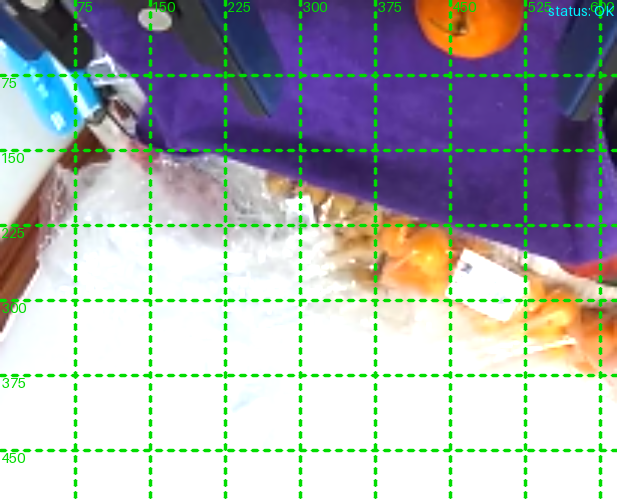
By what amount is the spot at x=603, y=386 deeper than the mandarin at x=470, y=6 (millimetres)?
~194 millimeters
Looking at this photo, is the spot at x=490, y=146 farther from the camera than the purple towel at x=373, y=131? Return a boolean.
False
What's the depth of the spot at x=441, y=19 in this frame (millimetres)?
~147 millimeters
